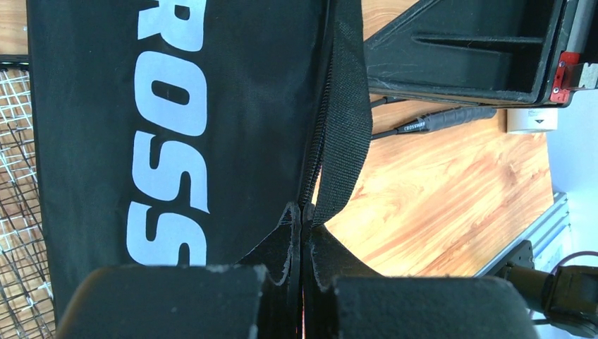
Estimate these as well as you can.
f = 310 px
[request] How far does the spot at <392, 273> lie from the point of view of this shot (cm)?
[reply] ~37.1 cm
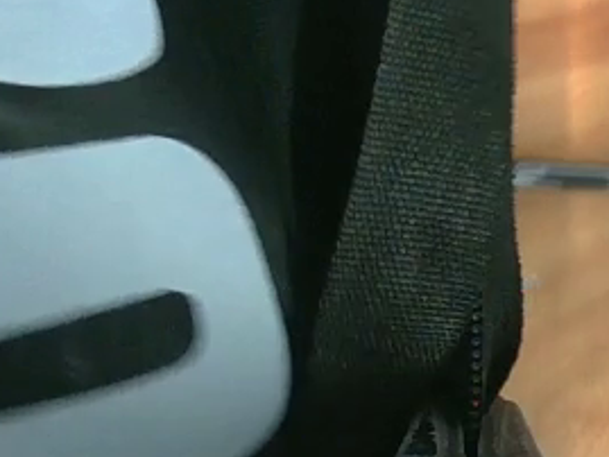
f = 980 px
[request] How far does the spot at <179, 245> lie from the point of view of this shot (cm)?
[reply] ~15.4 cm
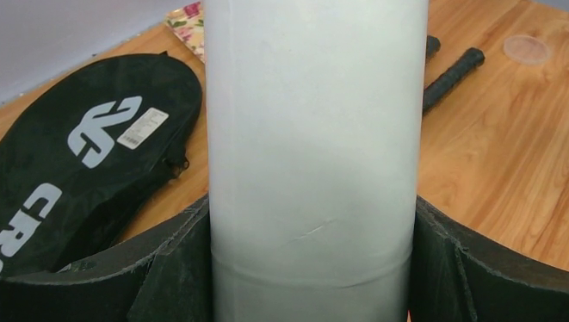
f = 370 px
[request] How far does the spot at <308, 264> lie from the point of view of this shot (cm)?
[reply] ~9.0 cm
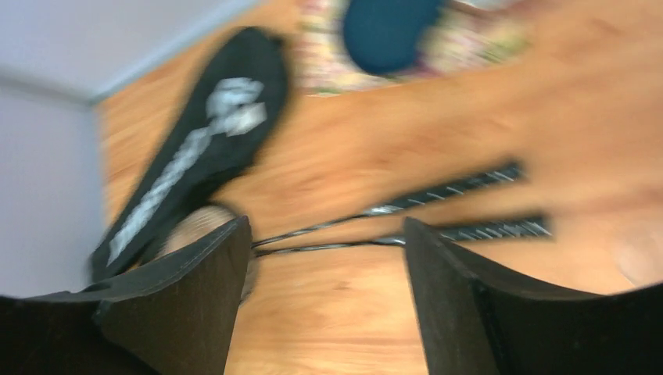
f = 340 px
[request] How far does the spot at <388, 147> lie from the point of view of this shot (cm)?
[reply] ~46.0 cm
